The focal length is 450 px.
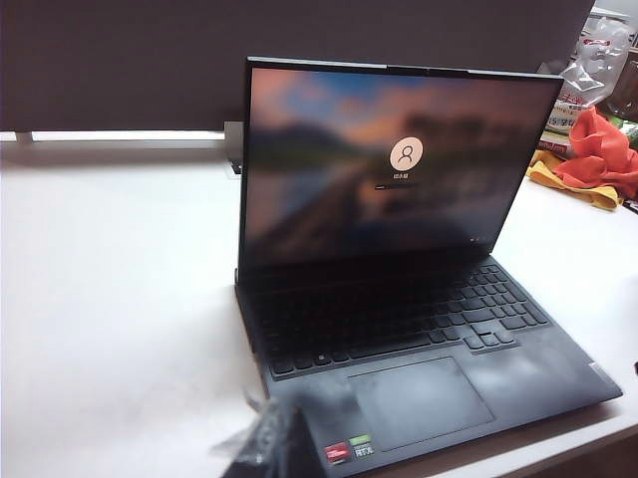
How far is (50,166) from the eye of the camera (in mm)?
691

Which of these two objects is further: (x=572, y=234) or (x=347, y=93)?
(x=572, y=234)

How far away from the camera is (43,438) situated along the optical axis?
36.5 centimetres

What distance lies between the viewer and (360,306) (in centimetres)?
51.4

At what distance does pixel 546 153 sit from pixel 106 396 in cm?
93.1

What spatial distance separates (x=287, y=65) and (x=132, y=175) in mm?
420

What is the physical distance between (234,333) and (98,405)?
0.460 feet

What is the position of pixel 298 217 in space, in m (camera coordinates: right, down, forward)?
(-0.031, -0.025, 0.489)

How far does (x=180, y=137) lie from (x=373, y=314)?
0.54 m

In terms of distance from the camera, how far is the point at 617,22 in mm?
969

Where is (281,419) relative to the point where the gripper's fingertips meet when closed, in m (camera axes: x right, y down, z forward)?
(-0.030, 0.115, 0.292)

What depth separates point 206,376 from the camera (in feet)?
1.42

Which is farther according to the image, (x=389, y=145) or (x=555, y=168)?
(x=555, y=168)

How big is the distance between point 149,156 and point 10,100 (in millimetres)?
207

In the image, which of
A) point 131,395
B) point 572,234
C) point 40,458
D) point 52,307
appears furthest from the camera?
point 572,234

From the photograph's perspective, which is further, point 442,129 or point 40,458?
point 442,129

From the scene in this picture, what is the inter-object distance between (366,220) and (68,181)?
0.45 metres

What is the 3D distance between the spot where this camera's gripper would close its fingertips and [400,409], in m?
0.35

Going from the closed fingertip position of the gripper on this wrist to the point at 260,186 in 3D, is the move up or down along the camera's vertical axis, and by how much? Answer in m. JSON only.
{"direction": "up", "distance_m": 0.092}

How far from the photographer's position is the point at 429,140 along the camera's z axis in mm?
490

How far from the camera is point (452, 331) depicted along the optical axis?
1.650 feet

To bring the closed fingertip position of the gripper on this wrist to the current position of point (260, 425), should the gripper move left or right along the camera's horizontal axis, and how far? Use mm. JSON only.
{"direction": "left", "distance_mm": 49}

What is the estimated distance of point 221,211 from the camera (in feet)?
2.18

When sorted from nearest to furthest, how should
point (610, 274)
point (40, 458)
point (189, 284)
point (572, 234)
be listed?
point (40, 458)
point (189, 284)
point (610, 274)
point (572, 234)

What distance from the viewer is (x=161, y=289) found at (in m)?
0.52

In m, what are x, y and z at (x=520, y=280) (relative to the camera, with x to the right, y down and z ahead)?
(0.271, 0.056, 0.636)

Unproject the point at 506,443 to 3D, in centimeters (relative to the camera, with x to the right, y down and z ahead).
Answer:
(16.5, 18.7, 41.9)
